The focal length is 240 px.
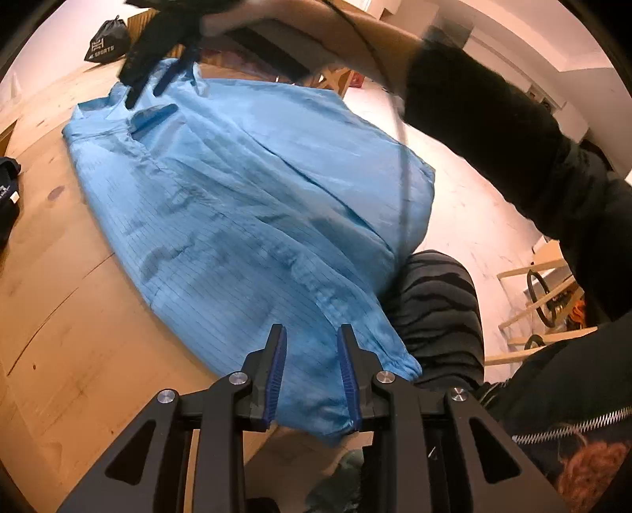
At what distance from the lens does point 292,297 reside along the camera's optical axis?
0.178 m

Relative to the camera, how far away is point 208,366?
5.84 inches

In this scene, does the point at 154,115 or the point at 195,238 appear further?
the point at 154,115

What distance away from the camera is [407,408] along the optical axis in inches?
2.31

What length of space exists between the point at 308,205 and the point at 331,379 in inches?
6.63

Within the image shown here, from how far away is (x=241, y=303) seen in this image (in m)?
0.168

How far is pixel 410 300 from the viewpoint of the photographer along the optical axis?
0.260m

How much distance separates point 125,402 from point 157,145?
303 mm

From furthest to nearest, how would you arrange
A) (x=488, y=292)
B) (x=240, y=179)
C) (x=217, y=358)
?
(x=488, y=292), (x=240, y=179), (x=217, y=358)

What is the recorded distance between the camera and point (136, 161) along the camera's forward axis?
21.6cm

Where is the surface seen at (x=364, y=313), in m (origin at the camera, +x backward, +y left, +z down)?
(-0.163, -0.036, 0.034)

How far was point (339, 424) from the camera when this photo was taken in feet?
0.464

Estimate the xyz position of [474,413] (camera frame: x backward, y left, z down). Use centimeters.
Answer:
(-5.1, -5.0, 4.6)

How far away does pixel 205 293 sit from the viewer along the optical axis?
16.5 cm

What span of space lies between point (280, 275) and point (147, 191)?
6.64 inches

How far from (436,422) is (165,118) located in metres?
0.451

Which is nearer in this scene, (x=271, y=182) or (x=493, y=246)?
(x=271, y=182)
